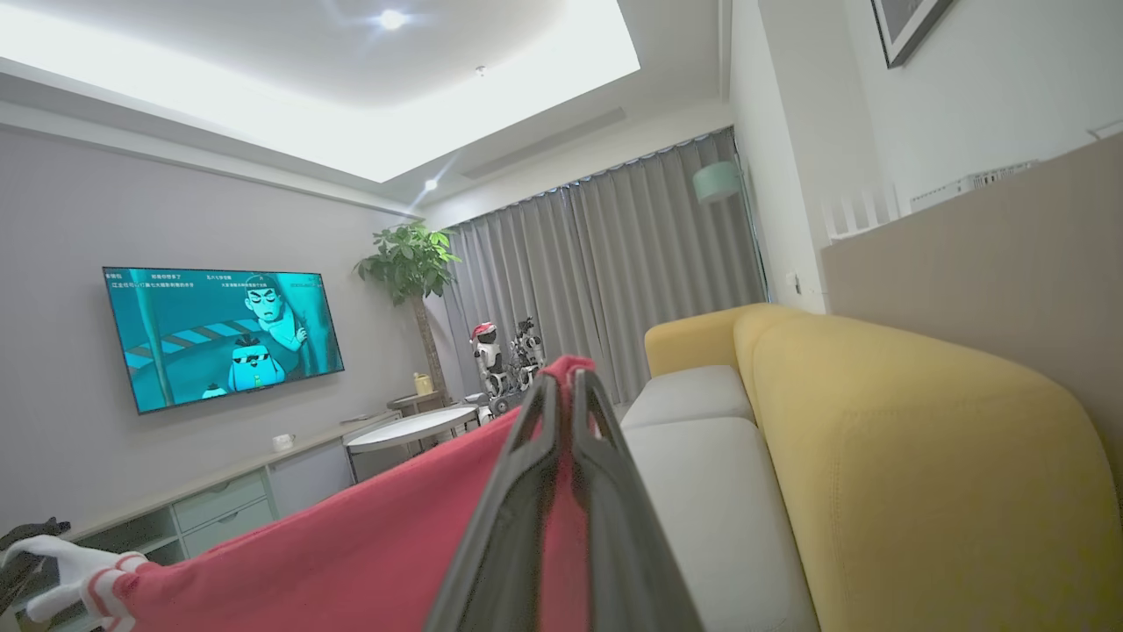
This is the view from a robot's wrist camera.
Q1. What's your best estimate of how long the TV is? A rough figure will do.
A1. The overall length of the TV works out to 1.2 metres.

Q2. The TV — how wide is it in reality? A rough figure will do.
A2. Width-wise, the TV comes in at 0.7 metres.

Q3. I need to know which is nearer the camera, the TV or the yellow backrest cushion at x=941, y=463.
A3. The nearer to the camera, of the TV and the yellow backrest cushion at x=941, y=463, is the yellow backrest cushion.

